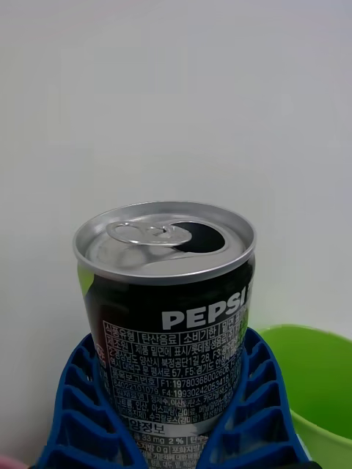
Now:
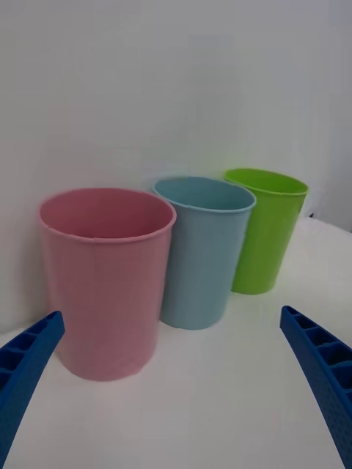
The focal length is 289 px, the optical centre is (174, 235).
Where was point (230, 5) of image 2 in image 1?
[249, 85]
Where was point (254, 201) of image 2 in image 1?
out of view
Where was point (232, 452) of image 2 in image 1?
out of view
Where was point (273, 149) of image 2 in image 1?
[327, 285]
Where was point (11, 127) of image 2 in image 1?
out of view
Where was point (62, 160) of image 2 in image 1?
out of view
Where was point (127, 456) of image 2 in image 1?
out of view
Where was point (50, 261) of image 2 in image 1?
out of view
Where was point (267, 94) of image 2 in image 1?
[317, 212]
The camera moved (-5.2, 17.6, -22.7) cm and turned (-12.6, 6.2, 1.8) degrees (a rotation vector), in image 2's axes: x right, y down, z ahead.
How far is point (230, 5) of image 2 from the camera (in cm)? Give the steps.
In image 1: (249, 85)
Lens distortion: too large to triangulate
Depth ≈ 44.7 cm
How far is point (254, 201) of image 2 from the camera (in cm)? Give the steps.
In image 1: out of view, so can't triangulate
Depth ≈ 43.0 cm
